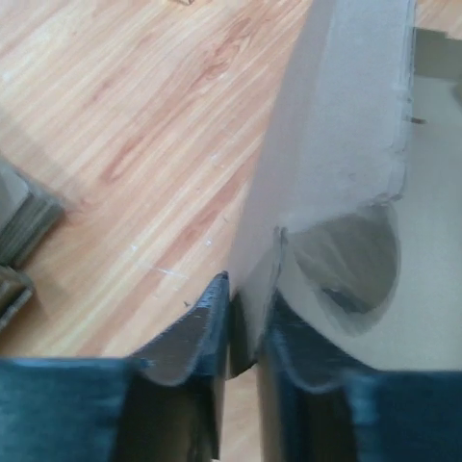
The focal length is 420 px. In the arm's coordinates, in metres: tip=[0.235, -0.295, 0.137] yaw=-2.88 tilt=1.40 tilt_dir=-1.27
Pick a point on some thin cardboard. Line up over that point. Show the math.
Thin cardboard: at (415, 241)
Spot straight below the gripper: (282, 358)
Gap right in the picture ~ 0.088 m
Gap up in the picture ~ 0.066 m
Picture right, in the arm's axes = (cos(yaw), sin(yaw)) = (cos(-2.88), sin(-2.88)) = (-0.966, -0.259)
Picture up, in the arm's axes = (-sin(yaw), cos(yaw)) = (0.259, -0.966)
Move = gap right * picture right + gap up * picture up = 0.088 * (-0.966, -0.259) + 0.066 * (0.259, -0.966) = (-0.068, -0.087) m
Goal = tip + move = (0.235, -0.295) + (-0.068, -0.087) = (0.167, -0.382) m
Length of the move = sqrt((-0.068)**2 + (-0.087)**2) = 0.110 m
Already lined up (within 0.02 m)? 0.110 >= 0.02, so no
